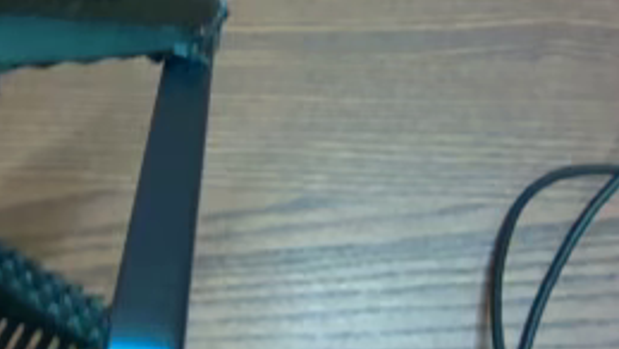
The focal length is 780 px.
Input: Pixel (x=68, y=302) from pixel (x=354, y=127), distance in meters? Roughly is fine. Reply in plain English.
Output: Measured in 3D, the distance from pixel (x=68, y=302) to pixel (x=354, y=127) is 0.25 m.
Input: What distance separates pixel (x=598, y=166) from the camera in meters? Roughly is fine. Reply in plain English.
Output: The camera depth at pixel (x=598, y=166) is 0.40 m.
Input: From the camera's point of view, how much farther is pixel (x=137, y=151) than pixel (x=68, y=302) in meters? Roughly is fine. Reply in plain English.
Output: Subtracting the depth of pixel (x=68, y=302) from that of pixel (x=137, y=151) gives 0.22 m.
